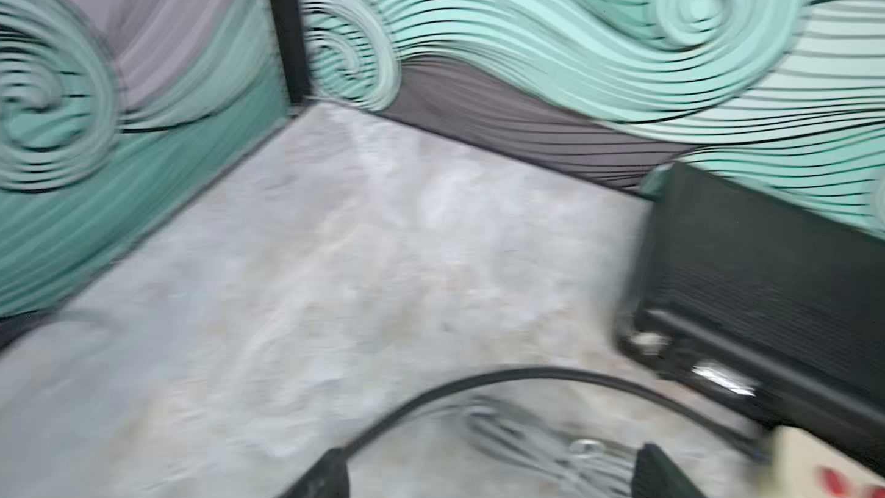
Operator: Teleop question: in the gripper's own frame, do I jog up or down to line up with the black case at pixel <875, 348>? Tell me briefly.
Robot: You'd move down.
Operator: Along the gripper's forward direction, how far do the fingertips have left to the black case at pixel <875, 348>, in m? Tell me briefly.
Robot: Close to 0.153 metres.
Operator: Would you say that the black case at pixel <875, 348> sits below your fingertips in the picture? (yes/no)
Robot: No.
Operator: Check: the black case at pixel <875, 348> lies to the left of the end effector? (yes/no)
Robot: no
